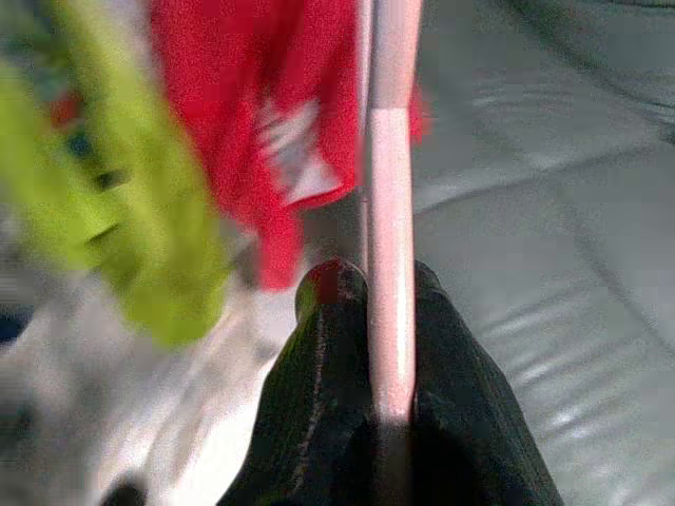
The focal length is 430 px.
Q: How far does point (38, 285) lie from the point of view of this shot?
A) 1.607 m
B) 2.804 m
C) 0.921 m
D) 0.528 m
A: C) 0.921 m
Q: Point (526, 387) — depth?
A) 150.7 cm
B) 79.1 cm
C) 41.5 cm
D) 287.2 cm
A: C) 41.5 cm
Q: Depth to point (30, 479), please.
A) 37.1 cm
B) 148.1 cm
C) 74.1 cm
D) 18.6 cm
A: C) 74.1 cm
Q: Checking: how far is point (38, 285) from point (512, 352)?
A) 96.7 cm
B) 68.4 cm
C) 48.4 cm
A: A) 96.7 cm
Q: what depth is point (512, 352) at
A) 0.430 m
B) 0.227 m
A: A) 0.430 m
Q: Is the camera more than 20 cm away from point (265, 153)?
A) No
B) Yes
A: B) Yes
